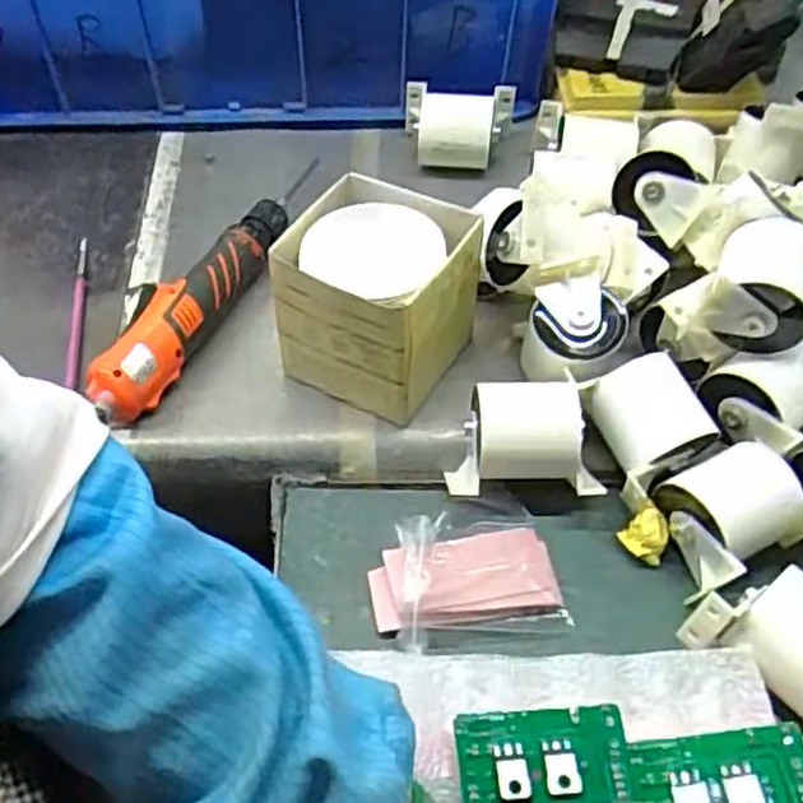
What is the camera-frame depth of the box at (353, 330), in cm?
57.4
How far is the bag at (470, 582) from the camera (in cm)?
49.6
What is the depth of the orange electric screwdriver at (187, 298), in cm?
63.3
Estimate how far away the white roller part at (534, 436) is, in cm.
53.5
